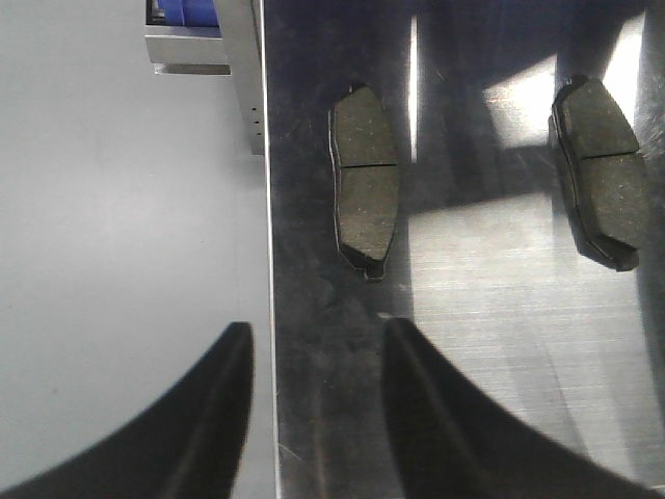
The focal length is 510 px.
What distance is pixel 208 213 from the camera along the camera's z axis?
104.9 centimetres

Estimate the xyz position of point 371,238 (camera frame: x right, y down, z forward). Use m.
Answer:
(0.027, 0.006, 0.266)

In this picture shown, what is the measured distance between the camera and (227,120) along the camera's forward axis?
3.596 feet

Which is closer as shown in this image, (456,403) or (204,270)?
(456,403)

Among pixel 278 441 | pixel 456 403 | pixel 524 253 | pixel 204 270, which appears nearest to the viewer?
pixel 456 403

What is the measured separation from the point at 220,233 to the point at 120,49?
1.743 feet

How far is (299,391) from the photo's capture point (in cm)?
25.3

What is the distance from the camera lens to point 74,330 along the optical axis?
3.371ft

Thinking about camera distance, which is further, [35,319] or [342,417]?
[35,319]

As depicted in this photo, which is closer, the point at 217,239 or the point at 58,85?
the point at 217,239

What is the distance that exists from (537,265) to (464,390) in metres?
0.204

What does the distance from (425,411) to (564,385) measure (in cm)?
20.4

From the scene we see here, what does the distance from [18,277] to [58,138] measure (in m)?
0.313

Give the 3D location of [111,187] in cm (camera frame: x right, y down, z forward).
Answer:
(-45.1, -8.6, 111.0)

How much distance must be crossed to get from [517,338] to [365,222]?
0.314 feet

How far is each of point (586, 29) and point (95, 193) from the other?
3.367ft

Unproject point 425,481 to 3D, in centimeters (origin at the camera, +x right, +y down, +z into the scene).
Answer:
(1.7, 4.1, 8.3)

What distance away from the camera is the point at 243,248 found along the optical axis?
3.339 feet

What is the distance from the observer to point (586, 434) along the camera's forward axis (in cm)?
24.7

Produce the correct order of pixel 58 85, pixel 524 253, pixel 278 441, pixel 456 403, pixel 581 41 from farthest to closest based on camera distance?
pixel 58 85 > pixel 581 41 > pixel 524 253 > pixel 278 441 > pixel 456 403

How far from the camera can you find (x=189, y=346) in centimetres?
102.1

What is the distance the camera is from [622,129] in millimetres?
287

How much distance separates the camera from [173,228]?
105.7 cm
